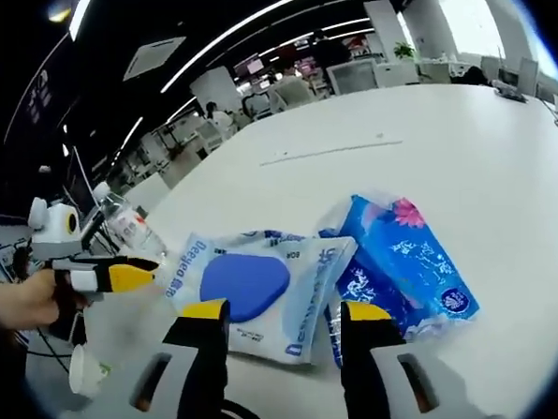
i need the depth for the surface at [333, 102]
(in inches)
26.6 inches, roughly.

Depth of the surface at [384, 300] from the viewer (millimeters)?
111 millimeters or so.

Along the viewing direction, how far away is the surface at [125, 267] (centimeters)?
16.5 centimeters from the camera.

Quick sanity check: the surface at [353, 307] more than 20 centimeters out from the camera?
No.

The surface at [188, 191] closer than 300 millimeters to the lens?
No.

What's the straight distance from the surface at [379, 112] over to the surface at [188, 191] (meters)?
roughly 0.573 meters

